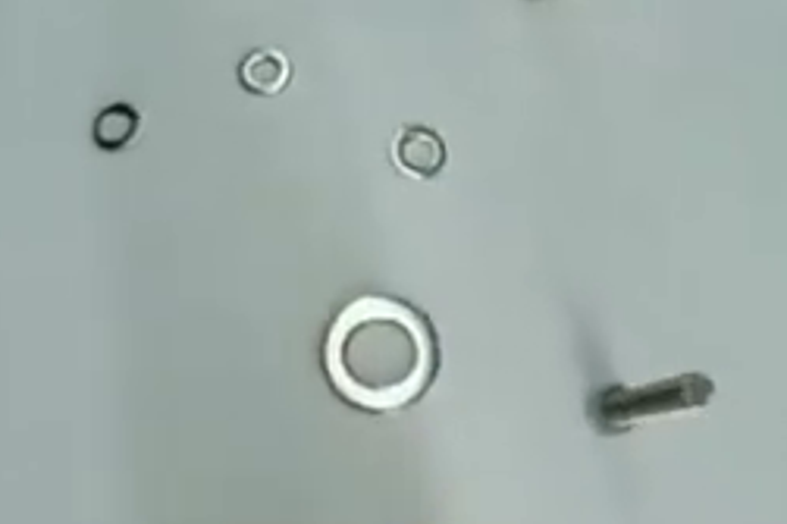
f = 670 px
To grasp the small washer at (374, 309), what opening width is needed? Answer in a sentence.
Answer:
My estimate is 34mm.
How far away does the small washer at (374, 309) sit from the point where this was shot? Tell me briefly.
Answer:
Around 204mm.
